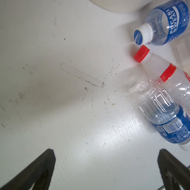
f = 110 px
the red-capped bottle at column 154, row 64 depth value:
0.189 m
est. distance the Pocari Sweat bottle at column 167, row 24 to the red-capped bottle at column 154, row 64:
0.062 m
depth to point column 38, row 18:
0.195 m
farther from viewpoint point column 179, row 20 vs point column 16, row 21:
point column 16, row 21
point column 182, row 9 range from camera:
0.160 m
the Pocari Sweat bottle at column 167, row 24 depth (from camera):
0.162 m
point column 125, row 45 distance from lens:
0.213 m
